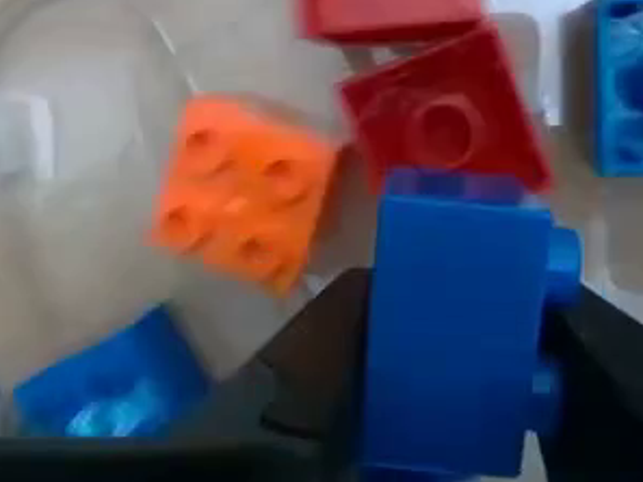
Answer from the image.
> Where should a highlight box go to cover the red block at column 436, row 113, right or left?
right
> To increase the gap between the red block at column 436, row 113 and the small orange block at column 239, row 204 by moving only the red block at column 436, row 113, do I sweep it right or left in the image?
right
